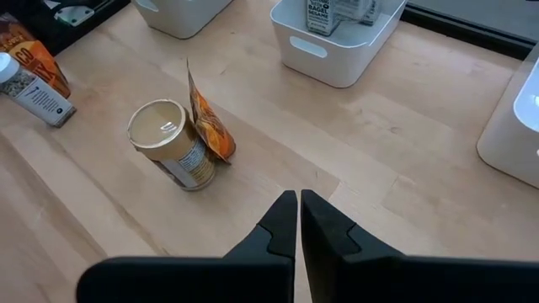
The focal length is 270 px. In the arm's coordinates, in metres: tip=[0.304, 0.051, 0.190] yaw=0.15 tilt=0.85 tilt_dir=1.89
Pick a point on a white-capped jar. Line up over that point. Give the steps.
White-capped jar: at (27, 89)
Spot straight below the gripper: (315, 257)
Offset right in the picture: about -0.365 m
Offset up in the picture: about 0.205 m
Picture right, in the arm's axes = (cos(yaw), sin(yaw)) = (cos(0.15), sin(0.15)) = (0.989, 0.149)
Picture up, in the arm's axes = (-sin(yaw), cos(yaw)) = (-0.149, 0.989)
Move = offset right * picture right + offset up * picture up = -0.365 * (0.989, 0.149) + 0.205 * (-0.149, 0.989) = (-0.392, 0.148) m
Goal = tip + move = (0.304, 0.051) + (-0.392, 0.148) = (-0.088, 0.199) m
Distance to move = sqrt((-0.392)^2 + 0.148^2) = 0.419 m
Lined up to begin with (within 0.02 m)? 0.419 >= 0.02, so no
